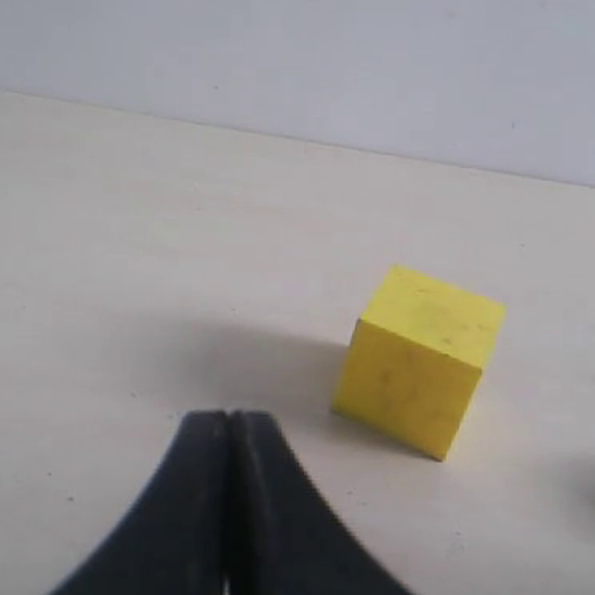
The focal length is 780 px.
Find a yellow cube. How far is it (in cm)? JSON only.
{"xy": [424, 339], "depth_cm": 36.1}
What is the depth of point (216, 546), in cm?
8.8
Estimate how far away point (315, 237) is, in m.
0.55
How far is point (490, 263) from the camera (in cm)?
55.5
